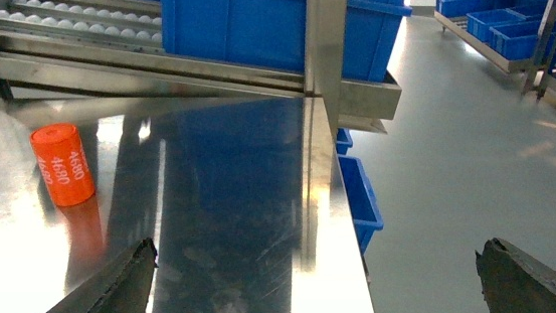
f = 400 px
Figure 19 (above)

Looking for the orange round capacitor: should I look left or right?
left

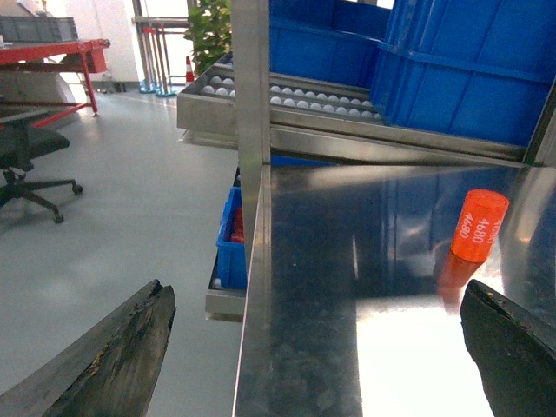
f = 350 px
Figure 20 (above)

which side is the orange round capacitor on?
right

